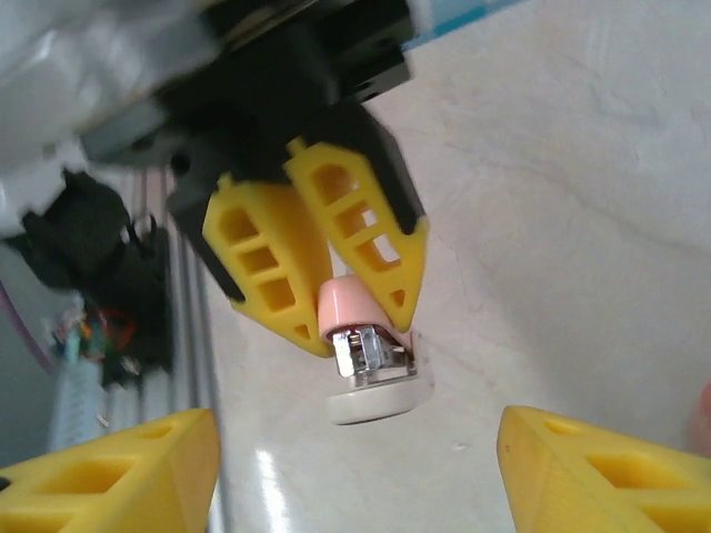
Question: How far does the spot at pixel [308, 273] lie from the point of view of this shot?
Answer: 13.3 cm

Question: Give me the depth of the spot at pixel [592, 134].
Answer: 42.3 cm

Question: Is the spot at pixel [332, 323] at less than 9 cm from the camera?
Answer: no

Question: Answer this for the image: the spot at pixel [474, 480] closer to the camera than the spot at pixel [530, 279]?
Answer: yes

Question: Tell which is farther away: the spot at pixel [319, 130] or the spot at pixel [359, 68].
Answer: the spot at pixel [359, 68]

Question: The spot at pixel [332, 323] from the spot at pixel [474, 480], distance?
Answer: 20.5 cm

